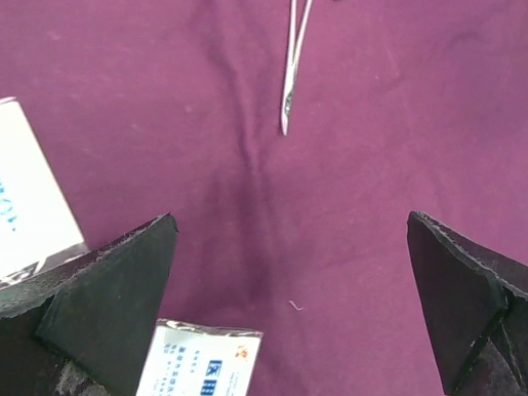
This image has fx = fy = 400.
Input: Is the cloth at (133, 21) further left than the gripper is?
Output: yep
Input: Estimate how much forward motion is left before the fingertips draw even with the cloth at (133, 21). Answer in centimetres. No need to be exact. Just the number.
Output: 9
